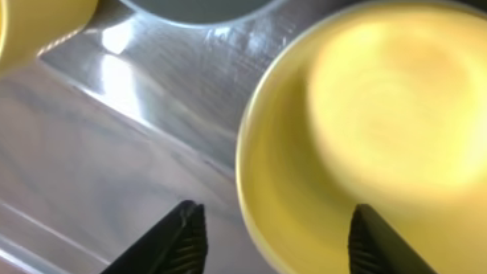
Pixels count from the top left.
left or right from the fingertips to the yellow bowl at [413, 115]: right
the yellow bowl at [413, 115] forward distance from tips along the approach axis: 0.10m
